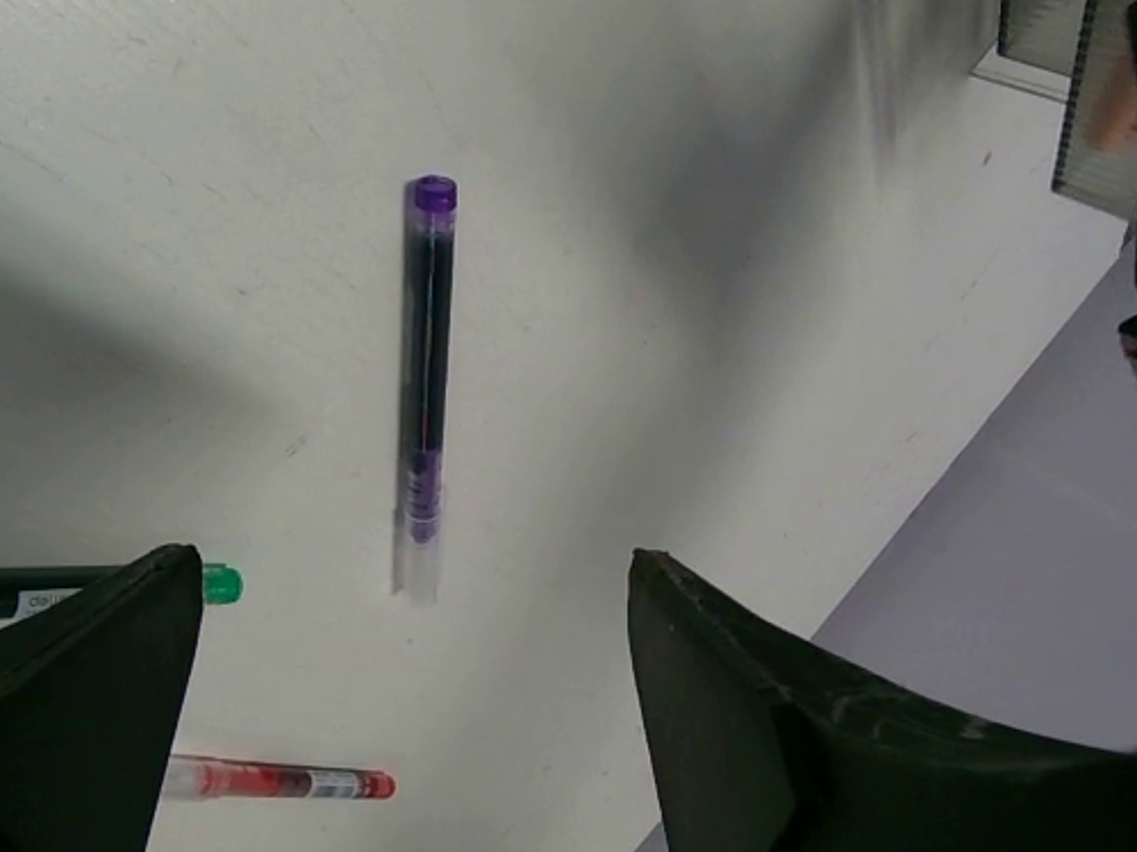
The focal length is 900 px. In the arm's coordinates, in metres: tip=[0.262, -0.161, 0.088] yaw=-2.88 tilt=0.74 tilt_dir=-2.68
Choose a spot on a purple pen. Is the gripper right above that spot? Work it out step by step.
Purple pen: pixel (430, 196)
Going straight down, the gripper lands at: (186, 367)
Offset right in the picture ≈ 0.062 m
Offset up in the picture ≈ 0.022 m
Picture right, in the arm's axes = (cos(yaw), sin(yaw)) = (cos(-2.88), sin(-2.88)) = (-0.966, -0.259)
Picture up, in the arm's axes = (-sin(yaw), cos(yaw)) = (0.259, -0.966)
Move = offset right × picture right + offset up × picture up = 0.062 × (-0.966, -0.259) + 0.022 × (0.259, -0.966) = (-0.054, -0.037) m
Goal = tip + move = (0.262, -0.161) + (-0.054, -0.037) = (0.208, -0.198) m
Distance to move = √((-0.054)² + (-0.037)²) = 0.065 m
Lined up (within 0.02 m)? 0.065 ≥ 0.02, so no
